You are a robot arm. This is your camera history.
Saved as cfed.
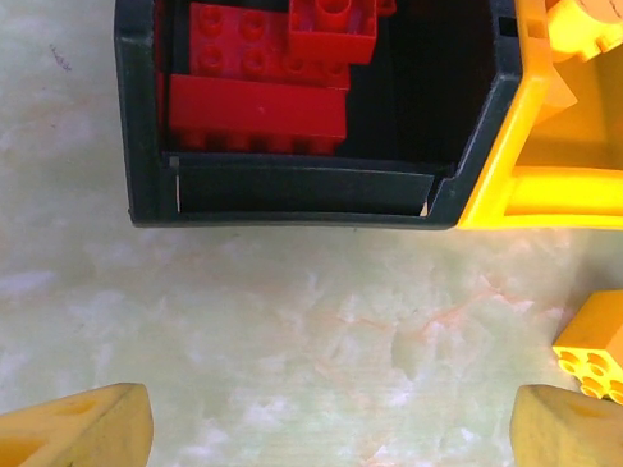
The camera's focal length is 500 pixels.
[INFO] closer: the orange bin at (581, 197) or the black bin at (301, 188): black bin
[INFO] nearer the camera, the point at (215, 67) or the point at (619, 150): point at (215, 67)
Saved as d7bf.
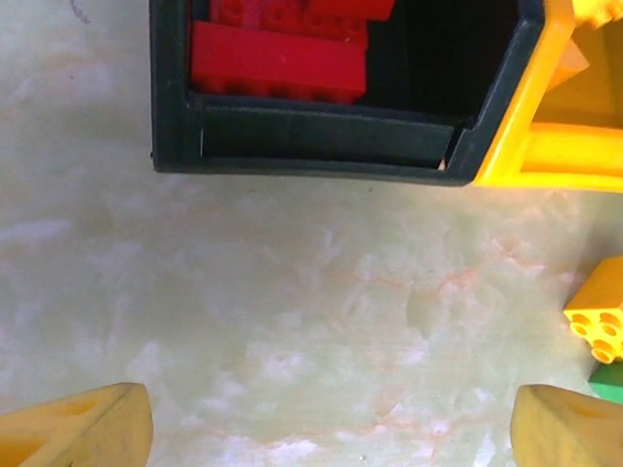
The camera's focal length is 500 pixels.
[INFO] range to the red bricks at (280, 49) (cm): 18.0
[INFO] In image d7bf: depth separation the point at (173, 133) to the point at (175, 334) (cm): 2.9
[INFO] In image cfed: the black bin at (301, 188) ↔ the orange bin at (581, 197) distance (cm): 11.8
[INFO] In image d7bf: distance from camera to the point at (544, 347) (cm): 22.8
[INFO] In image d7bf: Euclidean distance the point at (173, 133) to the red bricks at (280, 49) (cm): 5.2
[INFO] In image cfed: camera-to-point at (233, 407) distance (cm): 19.4
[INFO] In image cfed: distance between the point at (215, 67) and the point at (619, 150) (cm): 20.6
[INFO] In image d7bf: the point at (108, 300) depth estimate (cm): 18.3
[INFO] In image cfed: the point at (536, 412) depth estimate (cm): 8.3
